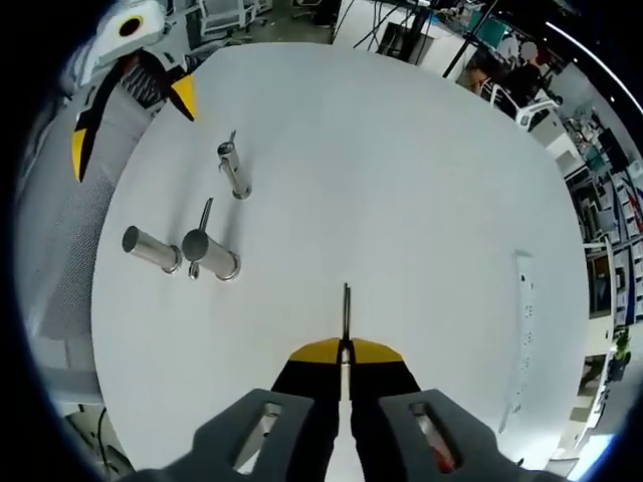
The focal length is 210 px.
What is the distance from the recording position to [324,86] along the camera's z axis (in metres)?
0.25

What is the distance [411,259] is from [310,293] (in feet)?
0.33

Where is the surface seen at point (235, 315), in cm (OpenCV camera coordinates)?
(-8.2, 5.9, 15.8)

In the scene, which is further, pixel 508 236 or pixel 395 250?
pixel 508 236

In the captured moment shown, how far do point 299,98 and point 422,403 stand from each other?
32.3 cm

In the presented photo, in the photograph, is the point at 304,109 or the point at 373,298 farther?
the point at 304,109

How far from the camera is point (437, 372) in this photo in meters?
0.17

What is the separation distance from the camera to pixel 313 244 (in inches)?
7.32

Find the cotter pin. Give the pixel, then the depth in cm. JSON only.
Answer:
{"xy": [344, 312], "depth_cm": 17.0}

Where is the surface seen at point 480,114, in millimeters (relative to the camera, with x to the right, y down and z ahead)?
(339, -301, 332)

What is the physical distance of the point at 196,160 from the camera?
18.9cm

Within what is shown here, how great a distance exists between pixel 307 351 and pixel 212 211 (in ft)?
0.52

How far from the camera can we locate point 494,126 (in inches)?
13.15

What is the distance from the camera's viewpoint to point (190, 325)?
146 mm

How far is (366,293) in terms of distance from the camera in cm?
18.2

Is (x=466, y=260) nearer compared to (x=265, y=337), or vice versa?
(x=265, y=337)

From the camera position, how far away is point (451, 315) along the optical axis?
189 mm

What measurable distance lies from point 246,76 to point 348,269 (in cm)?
34.0
